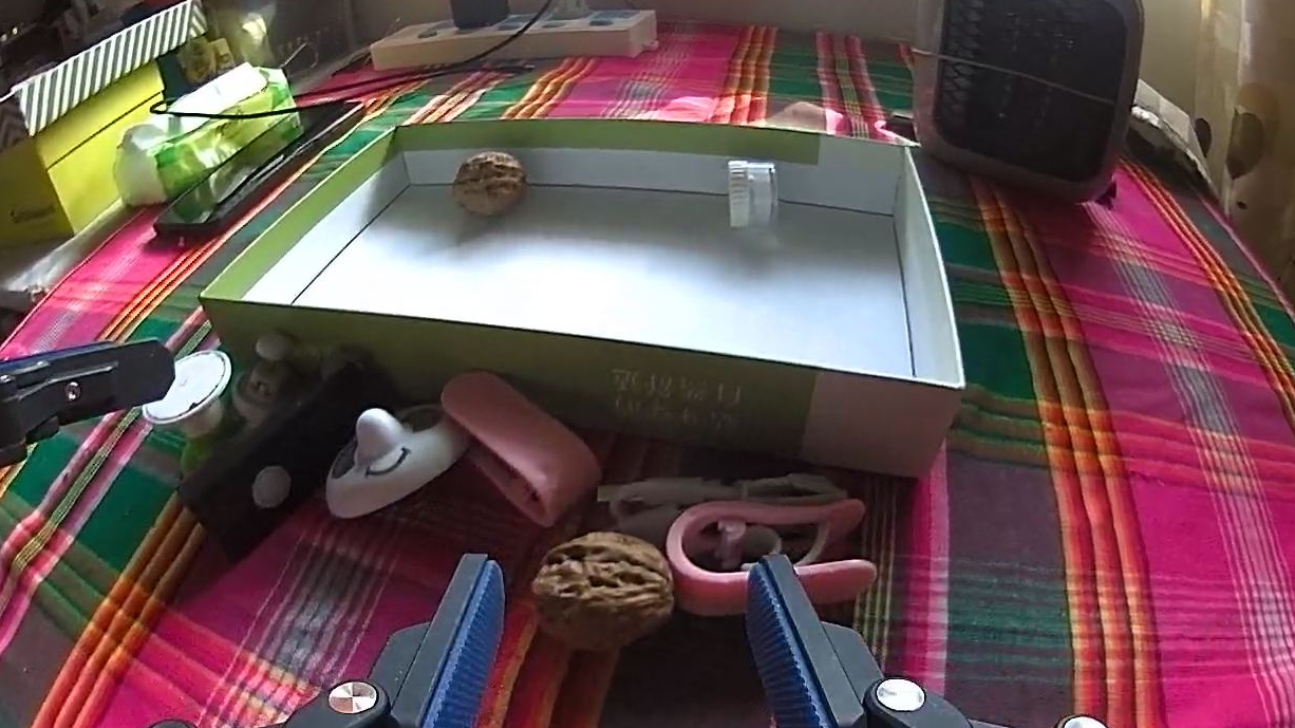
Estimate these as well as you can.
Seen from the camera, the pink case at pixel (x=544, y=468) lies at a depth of 154 mm.
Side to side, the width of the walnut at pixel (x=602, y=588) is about 29 mm.
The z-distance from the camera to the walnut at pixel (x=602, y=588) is 128 mm.
